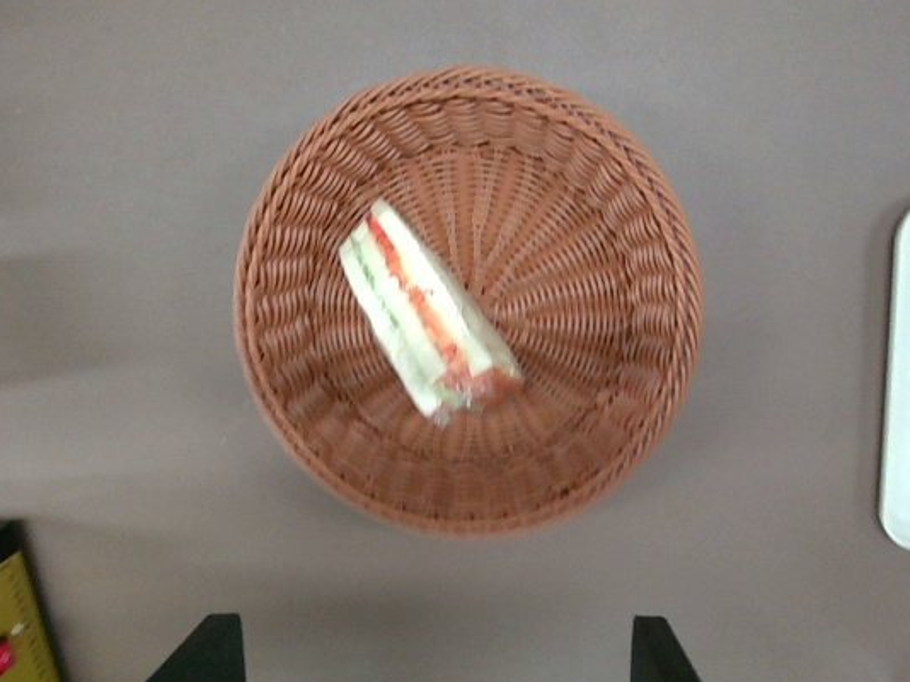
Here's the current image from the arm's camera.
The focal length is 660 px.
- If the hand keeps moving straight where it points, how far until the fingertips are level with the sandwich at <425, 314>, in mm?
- Something like 220 millimetres.
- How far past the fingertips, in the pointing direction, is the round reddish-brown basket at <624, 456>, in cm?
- Still 27.5 centimetres.
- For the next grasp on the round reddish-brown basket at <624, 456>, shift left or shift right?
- Right, as far as I can tell.
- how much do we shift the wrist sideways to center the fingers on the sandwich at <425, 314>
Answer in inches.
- Roughly 0.9 inches left for the sandwich at <425, 314>.
